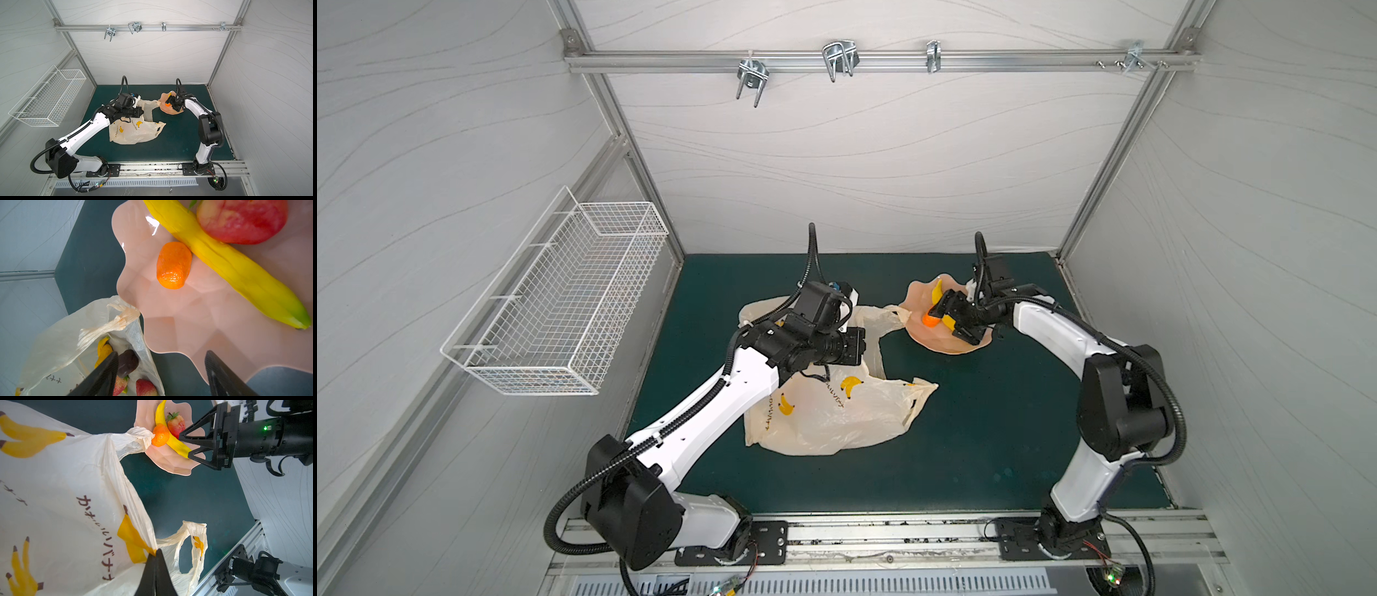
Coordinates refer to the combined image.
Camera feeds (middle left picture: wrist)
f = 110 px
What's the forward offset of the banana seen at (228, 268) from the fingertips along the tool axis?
5.6 cm
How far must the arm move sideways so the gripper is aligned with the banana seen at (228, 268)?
Right by 7.5 cm
